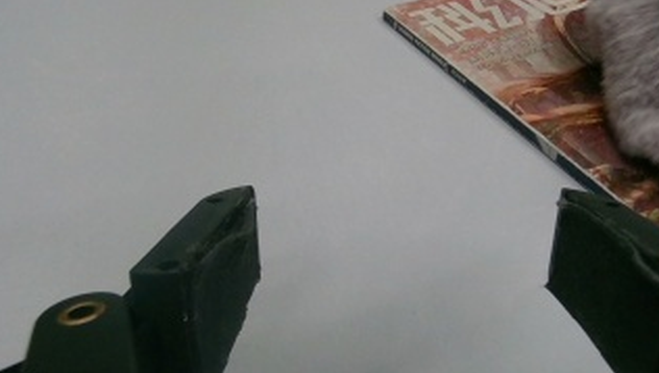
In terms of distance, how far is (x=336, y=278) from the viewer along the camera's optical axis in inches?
6.13

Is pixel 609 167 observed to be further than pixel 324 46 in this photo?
No

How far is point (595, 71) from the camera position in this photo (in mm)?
235

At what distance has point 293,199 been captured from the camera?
0.590ft

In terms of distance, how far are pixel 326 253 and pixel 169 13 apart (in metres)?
0.195

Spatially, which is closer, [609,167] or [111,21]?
[609,167]

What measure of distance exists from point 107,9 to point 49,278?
0.617 ft

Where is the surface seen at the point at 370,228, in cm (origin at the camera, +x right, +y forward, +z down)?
(1.6, 17.1, 1.6)

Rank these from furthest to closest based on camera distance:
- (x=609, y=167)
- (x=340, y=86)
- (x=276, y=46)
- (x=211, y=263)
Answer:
(x=276, y=46) → (x=340, y=86) → (x=609, y=167) → (x=211, y=263)

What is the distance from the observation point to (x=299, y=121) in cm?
21.3

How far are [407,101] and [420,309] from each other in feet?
0.377

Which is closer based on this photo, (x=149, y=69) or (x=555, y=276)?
(x=555, y=276)

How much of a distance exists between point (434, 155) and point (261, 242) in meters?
0.086

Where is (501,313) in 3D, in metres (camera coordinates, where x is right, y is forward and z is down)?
(0.058, 0.148, 0.043)

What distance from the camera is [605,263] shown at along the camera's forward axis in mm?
79

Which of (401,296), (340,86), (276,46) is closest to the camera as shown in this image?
(401,296)

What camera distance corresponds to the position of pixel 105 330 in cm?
6.4

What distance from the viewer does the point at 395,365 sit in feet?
0.445

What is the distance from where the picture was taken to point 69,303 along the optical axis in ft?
0.231

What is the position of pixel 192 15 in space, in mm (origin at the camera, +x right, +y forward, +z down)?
(-81, 276, -102)

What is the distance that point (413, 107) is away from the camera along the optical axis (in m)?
0.223

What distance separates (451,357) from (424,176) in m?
0.079

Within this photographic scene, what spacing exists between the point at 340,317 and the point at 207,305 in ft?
0.258
